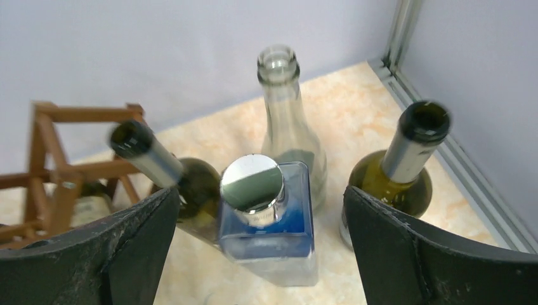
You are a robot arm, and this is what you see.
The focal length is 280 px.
(1) Viewing this image upside down (turned, not mirrored), which side of the blue bottle at (266, 231) is the wine bottle at (389, 175) on, right or left?
Solution: left
(2) Which side edge of the frame is the wine bottle at (389, 175) farthest from: right or left?
Solution: left
